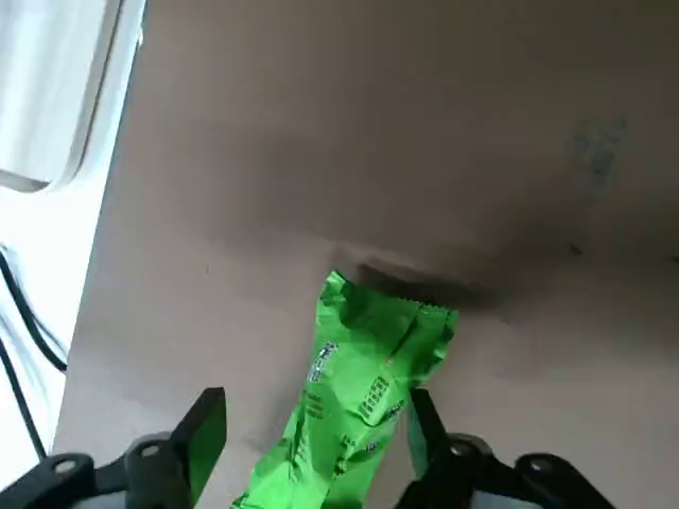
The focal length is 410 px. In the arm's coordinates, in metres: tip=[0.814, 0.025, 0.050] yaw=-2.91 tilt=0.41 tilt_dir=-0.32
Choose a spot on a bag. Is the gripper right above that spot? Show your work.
Bag: at (366, 390)
Spot straight below the gripper: (320, 398)
Error right in the image ≈ 0.016 m
Error up in the image ≈ 0.003 m
Image right, in the arm's axes = (cos(yaw), sin(yaw)) = (cos(-2.91), sin(-2.91)) = (-0.973, -0.230)
Image up, in the arm's axes = (-sin(yaw), cos(yaw)) = (0.230, -0.973)
Move = error right * image right + error up * image up = 0.016 * (-0.973, -0.230) + 0.003 * (0.230, -0.973) = (-0.015, -0.007) m
Target = tip + move = (0.814, 0.025) + (-0.015, -0.007) = (0.799, 0.018) m
Length of the move = sqrt((-0.015)^2 + (-0.007)^2) = 0.017 m
Lined up (within 0.02 m)? 0.017 < 0.02, so yes
